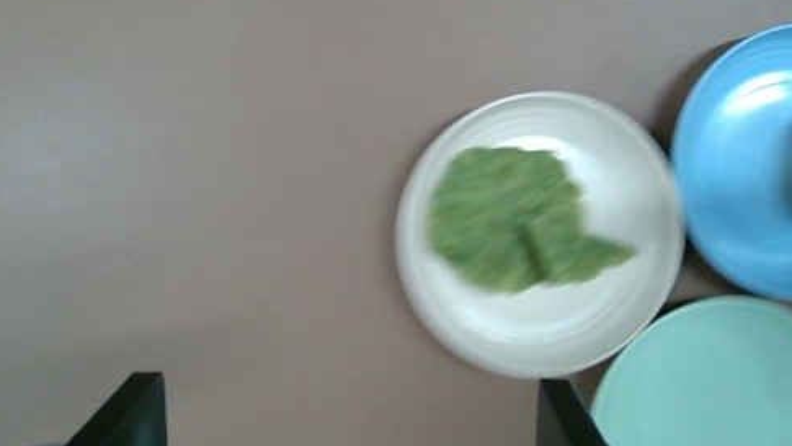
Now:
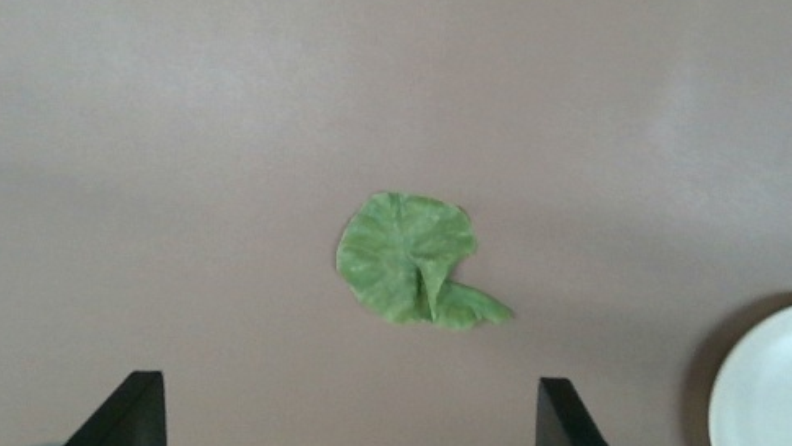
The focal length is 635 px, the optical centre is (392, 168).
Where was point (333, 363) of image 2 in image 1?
[0, 411]
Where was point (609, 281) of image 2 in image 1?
[258, 190]
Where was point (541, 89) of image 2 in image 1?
[89, 14]
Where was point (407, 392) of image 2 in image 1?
[95, 406]
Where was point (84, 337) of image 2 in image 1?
out of view
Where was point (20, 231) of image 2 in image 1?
out of view
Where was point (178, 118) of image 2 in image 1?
out of view
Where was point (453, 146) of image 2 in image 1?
[21, 117]
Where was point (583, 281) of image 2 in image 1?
[230, 202]
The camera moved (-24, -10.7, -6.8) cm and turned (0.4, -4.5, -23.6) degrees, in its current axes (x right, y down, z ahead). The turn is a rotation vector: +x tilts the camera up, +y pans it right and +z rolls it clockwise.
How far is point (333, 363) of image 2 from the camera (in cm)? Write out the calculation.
Same point in image 1: (0, 411)
Lens distortion: small
Without the rotation = (0, 411) rotated by (-0.4, 4.5, 23.6) degrees = (3, 245)
Parallax in x = 3 - 333 = -330 px
Pixels from centre = 3 - 392 = -389 px
Depth = (focal length × move right - pixels from centre × move ahead) / parallax = (635 × (-24) - (-389) × (-6.8)) / (-330) = (-15240 - 2645.2) / (-330) = -17885.2 / (-330) = 54.2 cm
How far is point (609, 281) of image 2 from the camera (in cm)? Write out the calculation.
Same point in image 1: (258, 190)
Lens distortion: small
Without the rotation = (258, 190) rotated by (-0.4, 4.5, 23.6) degrees = (309, 149)
Parallax in x = 309 - 609 = -300 px
Pixels from centre = 309 - 392 = -83 px
Depth = (focal length × move right - pixels from centre × move ahead) / parallax = (635 × (-24) - (-83) × (-6.8)) / (-300) = (-15240 - 564.4) / (-300) = -15804.4 / (-300) = 52.7 cm
